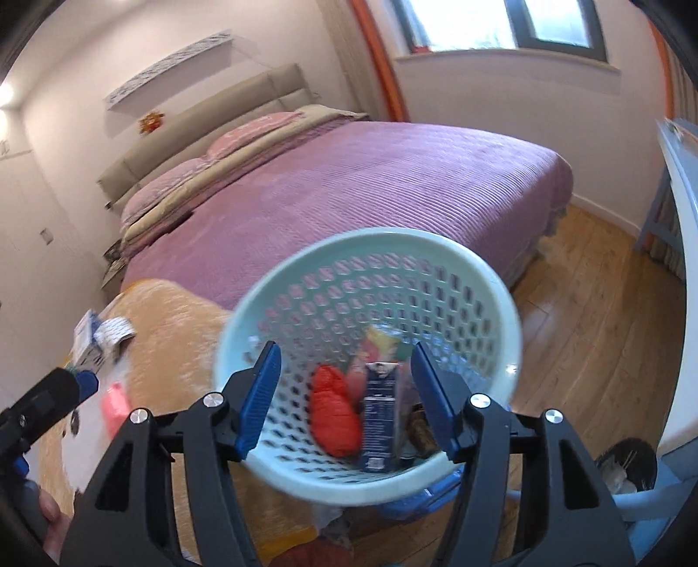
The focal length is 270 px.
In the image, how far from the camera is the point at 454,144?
0.858 metres

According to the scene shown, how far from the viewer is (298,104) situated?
1894 mm

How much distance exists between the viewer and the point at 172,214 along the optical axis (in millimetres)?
1265

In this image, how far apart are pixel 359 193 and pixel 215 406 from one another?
0.751m

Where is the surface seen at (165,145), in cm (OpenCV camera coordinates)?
(-138.4, -103.7, 148.5)

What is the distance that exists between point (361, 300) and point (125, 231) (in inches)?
65.19

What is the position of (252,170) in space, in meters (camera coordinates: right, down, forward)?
(-0.561, -0.658, 1.404)

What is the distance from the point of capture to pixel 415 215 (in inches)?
23.45

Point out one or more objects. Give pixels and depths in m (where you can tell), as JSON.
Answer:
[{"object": "white desk", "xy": [691, 291]}, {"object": "red crumpled wrapper", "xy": [334, 415], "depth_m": 0.300}, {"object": "pale green perforated basket", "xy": [375, 238], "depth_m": 0.295}, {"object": "black bin", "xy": [628, 467]}, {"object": "dark blue carton", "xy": [380, 419], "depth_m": 0.272}]

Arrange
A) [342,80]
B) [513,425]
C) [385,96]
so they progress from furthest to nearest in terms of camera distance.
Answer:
[342,80] → [385,96] → [513,425]

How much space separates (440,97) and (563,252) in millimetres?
1360

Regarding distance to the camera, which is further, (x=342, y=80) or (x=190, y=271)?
(x=342, y=80)

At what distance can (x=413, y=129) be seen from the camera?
3.663ft

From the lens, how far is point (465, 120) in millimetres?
1495

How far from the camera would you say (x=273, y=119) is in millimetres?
1508

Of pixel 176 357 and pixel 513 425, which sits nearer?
pixel 513 425

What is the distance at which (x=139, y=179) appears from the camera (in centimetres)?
147.7

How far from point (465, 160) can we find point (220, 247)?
841 mm
